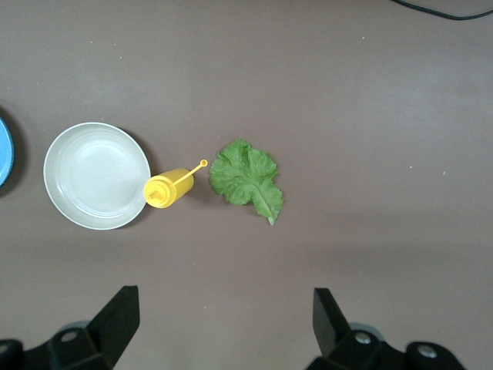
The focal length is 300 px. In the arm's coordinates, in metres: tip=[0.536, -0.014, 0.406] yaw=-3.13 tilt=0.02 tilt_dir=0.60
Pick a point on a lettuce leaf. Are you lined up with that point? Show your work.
Lettuce leaf: at (243, 171)
Where the gripper would land: (244, 191)
Offset right in the image ~ -0.001 m
Offset up in the image ~ 0.037 m
Image right, in the arm's axes = (cos(yaw), sin(yaw)) = (cos(-3.13), sin(-3.13)) = (-1.000, -0.012)
Image up, in the arm's axes = (-sin(yaw), cos(yaw)) = (0.012, -1.000)
Move = offset right * image right + offset up * image up = -0.001 * (-1.000, -0.012) + 0.037 * (0.012, -1.000) = (0.001, -0.037) m
Target = tip + move = (0.536, -0.014) + (0.001, -0.037) = (0.537, -0.051) m
Length of the move = sqrt(0.001**2 + (-0.037)**2) = 0.037 m
Lined up (within 0.02 m)? 0.037 >= 0.02, so no
